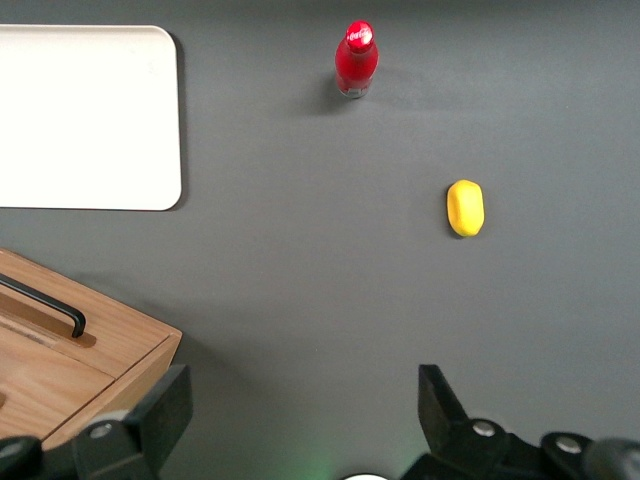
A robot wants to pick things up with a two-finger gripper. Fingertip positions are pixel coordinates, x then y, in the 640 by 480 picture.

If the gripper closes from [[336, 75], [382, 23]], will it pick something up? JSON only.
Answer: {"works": true}

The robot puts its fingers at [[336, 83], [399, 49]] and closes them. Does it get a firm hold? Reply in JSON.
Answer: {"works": false, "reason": "slips"}

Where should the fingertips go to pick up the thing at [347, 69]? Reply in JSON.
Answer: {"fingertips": [[330, 73], [392, 35]]}

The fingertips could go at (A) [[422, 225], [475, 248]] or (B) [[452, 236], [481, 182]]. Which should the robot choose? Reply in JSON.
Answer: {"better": "B", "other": "slips"}

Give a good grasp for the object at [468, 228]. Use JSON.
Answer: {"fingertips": [[440, 210], [485, 205]]}

